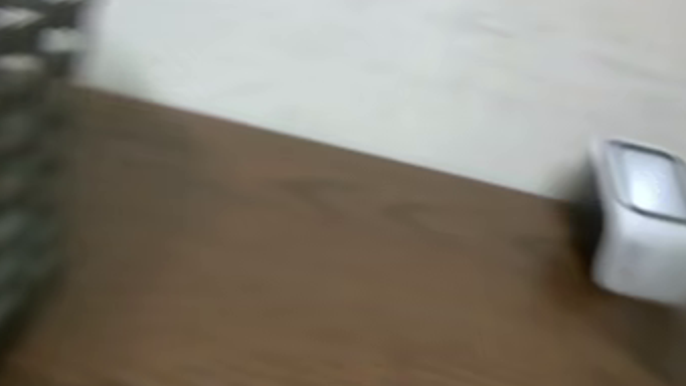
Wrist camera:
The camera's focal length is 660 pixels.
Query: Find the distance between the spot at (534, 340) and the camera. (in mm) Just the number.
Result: 445
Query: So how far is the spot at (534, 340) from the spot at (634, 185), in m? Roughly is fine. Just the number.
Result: 0.17
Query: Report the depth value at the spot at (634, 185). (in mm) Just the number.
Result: 526
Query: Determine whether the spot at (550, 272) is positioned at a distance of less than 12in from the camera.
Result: no
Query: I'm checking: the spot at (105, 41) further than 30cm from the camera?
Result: yes
